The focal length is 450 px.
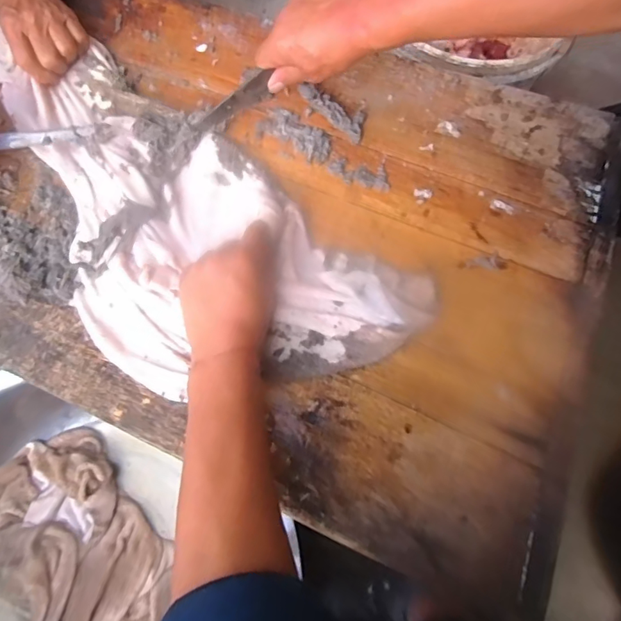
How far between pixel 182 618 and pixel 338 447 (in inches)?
7.24

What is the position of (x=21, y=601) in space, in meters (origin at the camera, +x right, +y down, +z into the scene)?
(-0.403, 0.390, 0.688)

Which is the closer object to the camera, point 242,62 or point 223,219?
point 223,219

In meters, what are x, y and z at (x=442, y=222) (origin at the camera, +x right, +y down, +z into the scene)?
(0.137, -0.097, 0.469)

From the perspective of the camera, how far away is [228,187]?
47.0 centimetres

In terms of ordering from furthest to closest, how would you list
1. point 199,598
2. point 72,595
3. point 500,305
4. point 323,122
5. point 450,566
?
point 72,595, point 323,122, point 500,305, point 450,566, point 199,598

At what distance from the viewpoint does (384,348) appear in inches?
17.20

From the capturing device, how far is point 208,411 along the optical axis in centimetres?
34.5

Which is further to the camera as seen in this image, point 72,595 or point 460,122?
point 72,595

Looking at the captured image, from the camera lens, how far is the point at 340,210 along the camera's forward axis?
0.47 metres

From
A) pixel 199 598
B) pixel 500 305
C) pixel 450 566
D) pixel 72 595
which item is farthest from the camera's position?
pixel 72 595

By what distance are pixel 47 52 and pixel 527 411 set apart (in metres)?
0.63

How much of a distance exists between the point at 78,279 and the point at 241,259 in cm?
18.9

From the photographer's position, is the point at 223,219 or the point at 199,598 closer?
the point at 199,598

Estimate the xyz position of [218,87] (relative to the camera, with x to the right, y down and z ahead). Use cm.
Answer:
(-11.3, -27.6, 51.0)

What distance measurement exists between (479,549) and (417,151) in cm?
37.3

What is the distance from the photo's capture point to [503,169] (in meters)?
0.48

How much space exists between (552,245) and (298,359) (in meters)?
0.28

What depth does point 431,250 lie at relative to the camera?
0.46 meters

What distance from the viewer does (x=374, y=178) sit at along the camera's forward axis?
479 mm

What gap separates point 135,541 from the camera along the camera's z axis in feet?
2.32

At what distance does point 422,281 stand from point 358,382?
11.3 centimetres

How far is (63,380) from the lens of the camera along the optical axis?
1.419ft
